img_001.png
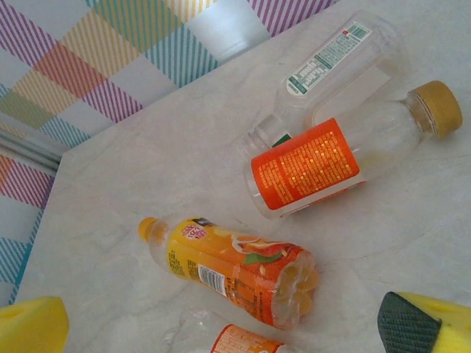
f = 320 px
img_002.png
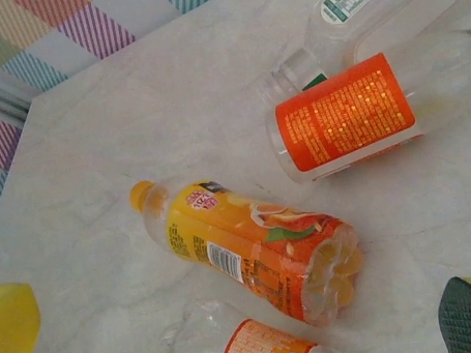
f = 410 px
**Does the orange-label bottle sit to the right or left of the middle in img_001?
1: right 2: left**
1

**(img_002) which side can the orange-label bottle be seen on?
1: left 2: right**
2

